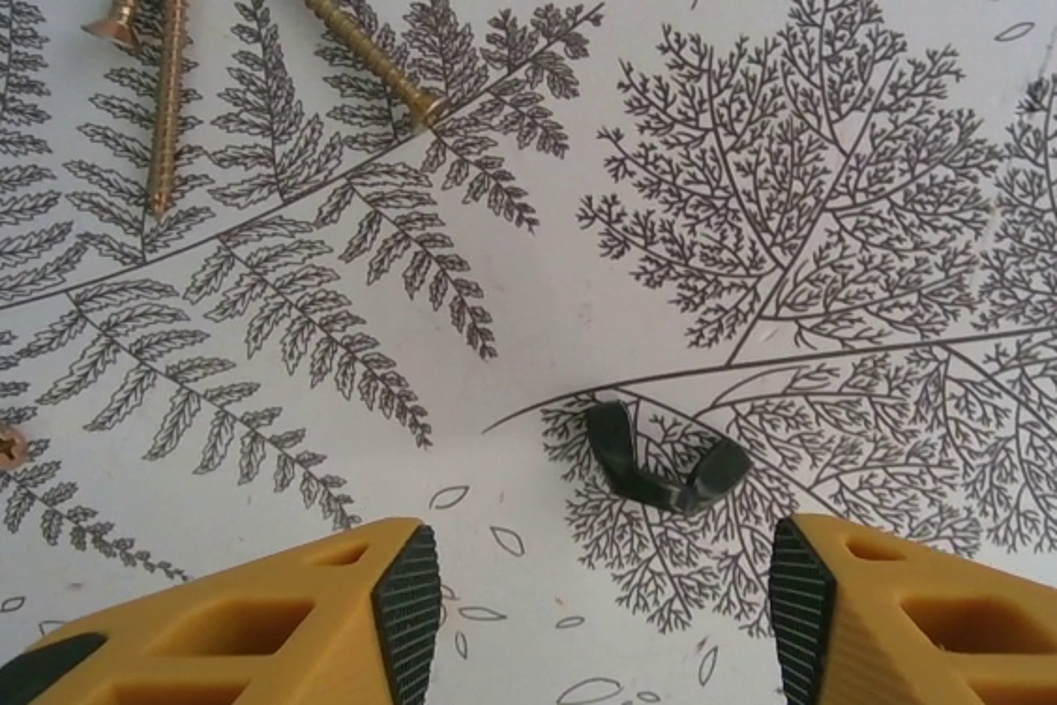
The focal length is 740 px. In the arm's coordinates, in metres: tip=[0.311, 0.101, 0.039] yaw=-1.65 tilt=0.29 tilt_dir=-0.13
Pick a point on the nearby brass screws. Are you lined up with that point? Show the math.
Nearby brass screws: at (338, 17)
Going straight down, the gripper lands at: (603, 484)
Gap right in the image ≈ -0.037 m
Gap up in the image ≈ 0.068 m
Image right, in the arm's axes = (cos(yaw), sin(yaw)) = (cos(-1.65), sin(-1.65)) = (-0.079, -0.997)
Image up, in the arm's axes = (-sin(yaw), cos(yaw)) = (0.997, -0.079)
Move = gap right × image right + gap up × image up = -0.037 × (-0.079, -0.997) + 0.068 × (0.997, -0.079) = (0.071, 0.032) m
New position = tip + move = (0.311, 0.101) + (0.071, 0.032) = (0.382, 0.133) m
Length of the move = √(0.071² + 0.032²) = 0.078 m
Lined up (within 0.02 m)? 0.078 ≥ 0.02, so no
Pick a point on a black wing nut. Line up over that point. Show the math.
Black wing nut: at (615, 449)
Going straight down, the gripper lands at: (603, 484)
Gap right in the image ≈ 0.002 m
Gap up in the image ≈ 0.005 m
Image right, in the arm's axes = (cos(yaw), sin(yaw)) = (cos(-1.65), sin(-1.65)) = (-0.079, -0.997)
Image up, in the arm's axes = (-sin(yaw), cos(yaw)) = (0.997, -0.079)
Move = gap right × image right + gap up × image up = 0.002 × (-0.079, -0.997) + 0.005 × (0.997, -0.079) = (0.005, -0.002) m
New position = tip + move = (0.311, 0.101) + (0.005, -0.002) = (0.316, 0.099) m
Length of the move = √(0.005² + (-0.002)²) = 0.005 m
Lined up to begin with (within 0.02 m)? 0.005 < 0.02, so yes
